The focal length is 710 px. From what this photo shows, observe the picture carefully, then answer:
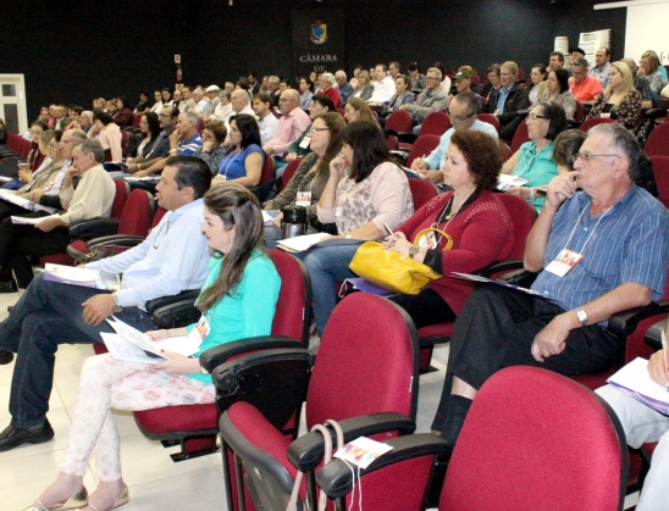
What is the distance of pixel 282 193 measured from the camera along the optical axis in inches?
179

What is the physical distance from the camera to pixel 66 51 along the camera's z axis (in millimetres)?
14729

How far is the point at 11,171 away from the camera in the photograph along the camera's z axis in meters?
8.64

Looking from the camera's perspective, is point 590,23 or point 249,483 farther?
point 590,23

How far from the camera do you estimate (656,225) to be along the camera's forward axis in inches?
88.1

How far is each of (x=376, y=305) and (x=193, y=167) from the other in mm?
1491

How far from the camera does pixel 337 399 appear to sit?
1.83 m

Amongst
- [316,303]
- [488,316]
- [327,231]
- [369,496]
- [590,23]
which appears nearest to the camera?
[369,496]

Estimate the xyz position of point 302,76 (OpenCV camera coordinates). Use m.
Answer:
(-0.69, -3.83, 15.30)

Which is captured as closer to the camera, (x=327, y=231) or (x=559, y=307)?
(x=559, y=307)

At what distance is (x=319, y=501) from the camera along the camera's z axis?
1478 mm

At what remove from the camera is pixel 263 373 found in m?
1.98

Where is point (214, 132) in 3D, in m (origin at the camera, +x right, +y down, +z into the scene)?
(-0.93, -0.96, 5.55)

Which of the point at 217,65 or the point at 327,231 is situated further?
the point at 217,65

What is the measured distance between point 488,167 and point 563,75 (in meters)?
3.78

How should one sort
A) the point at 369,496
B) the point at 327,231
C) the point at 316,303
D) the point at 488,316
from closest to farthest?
the point at 369,496
the point at 488,316
the point at 316,303
the point at 327,231

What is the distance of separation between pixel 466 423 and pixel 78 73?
49.7ft

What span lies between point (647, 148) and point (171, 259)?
3.47 metres

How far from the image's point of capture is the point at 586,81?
765cm

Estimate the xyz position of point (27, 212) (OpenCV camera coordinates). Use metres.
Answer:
(-2.13, -0.30, 4.95)

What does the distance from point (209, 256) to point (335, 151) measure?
1.55 m

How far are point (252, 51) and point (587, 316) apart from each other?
14.2 meters

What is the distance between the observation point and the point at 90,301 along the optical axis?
2.66 m
